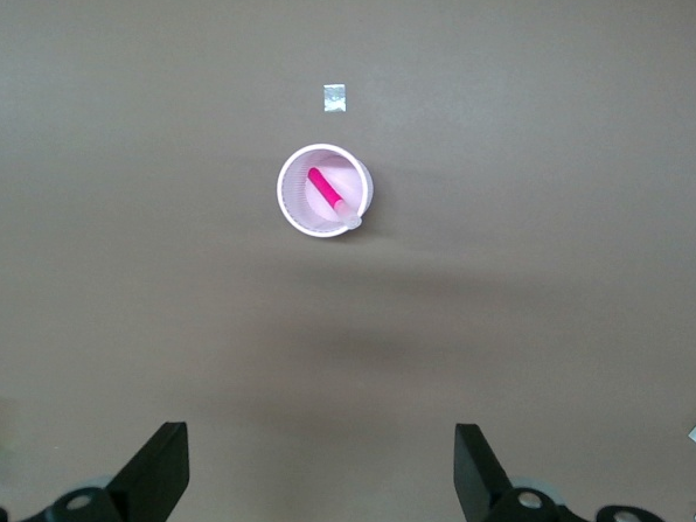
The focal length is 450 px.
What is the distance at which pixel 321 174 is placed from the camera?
1.715ft

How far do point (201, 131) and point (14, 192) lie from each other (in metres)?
0.281

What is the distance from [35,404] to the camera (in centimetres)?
66.6

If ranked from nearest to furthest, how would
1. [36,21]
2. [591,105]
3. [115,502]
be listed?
[115,502], [591,105], [36,21]

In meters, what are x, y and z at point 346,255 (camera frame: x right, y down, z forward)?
(-0.002, -0.007, 0.552)

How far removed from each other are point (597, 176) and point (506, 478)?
1.534ft

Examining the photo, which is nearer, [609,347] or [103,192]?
[609,347]

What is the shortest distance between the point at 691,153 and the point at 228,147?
51.7 centimetres

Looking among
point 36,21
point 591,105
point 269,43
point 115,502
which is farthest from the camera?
point 36,21

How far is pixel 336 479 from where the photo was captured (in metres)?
0.612

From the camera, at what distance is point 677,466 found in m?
0.540

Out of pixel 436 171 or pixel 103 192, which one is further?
pixel 103 192

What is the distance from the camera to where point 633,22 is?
461 millimetres

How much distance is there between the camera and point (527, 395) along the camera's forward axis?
0.551m

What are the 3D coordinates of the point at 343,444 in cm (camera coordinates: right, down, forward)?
(-0.5, 24.4, 60.0)

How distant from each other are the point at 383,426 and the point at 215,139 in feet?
1.376

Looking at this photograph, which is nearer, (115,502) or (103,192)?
(115,502)

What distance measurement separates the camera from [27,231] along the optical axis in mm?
612

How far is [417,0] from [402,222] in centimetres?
24.1

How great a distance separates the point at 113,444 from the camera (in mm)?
657

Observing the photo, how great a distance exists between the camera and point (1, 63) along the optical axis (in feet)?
1.874

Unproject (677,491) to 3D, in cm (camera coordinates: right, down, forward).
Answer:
(40.4, 28.2, 54.5)

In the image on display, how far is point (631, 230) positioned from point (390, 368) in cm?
32.0
